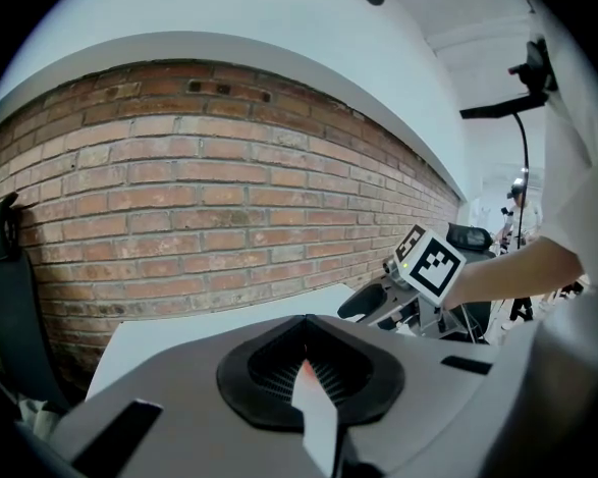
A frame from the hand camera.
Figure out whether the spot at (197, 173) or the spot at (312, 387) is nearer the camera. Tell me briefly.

The spot at (312, 387), it seems.

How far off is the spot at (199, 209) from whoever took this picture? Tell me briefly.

Roughly 34.8 cm from the viewpoint.

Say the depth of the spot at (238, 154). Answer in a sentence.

It's roughly 36.3 cm from the lens.

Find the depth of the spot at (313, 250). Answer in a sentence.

That's 53.5 cm.

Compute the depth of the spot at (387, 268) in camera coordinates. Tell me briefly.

Close to 20.7 cm.

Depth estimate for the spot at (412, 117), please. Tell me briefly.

Close to 47.0 cm.

